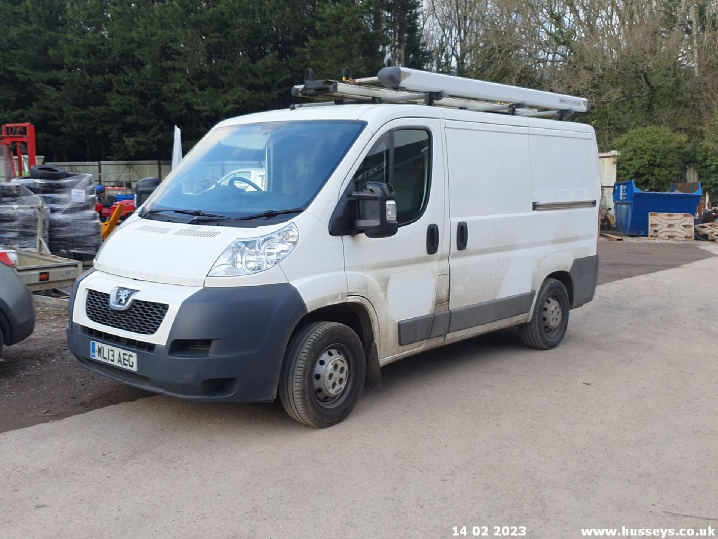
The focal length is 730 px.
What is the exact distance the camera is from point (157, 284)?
179 inches

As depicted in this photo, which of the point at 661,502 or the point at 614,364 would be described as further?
the point at 614,364

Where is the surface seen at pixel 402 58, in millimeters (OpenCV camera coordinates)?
(1959, -9412, 32625)

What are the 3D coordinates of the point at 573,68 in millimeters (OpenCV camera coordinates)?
(8133, -7609, 27750)

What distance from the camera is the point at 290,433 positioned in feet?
15.8

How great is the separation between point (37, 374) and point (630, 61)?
84.1ft

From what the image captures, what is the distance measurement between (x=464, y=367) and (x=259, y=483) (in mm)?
2968

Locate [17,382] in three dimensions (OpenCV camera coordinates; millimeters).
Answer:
(-2707, 894, 5805)

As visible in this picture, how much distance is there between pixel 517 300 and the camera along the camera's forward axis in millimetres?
6559

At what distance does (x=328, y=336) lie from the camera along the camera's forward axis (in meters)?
4.78

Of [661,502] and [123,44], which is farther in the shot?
[123,44]

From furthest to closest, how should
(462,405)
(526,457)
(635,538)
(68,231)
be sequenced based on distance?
(68,231)
(462,405)
(526,457)
(635,538)

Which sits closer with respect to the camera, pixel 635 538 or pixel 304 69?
pixel 635 538

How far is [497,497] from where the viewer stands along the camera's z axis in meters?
3.98

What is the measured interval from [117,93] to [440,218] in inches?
1232

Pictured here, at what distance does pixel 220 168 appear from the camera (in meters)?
5.50

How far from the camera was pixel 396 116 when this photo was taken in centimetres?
536

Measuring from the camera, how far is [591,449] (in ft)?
15.4

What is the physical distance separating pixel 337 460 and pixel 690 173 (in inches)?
905

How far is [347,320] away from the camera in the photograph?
5.25 m

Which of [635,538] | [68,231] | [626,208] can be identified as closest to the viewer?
[635,538]

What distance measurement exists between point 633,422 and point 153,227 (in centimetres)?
364

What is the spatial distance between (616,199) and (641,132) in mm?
2859
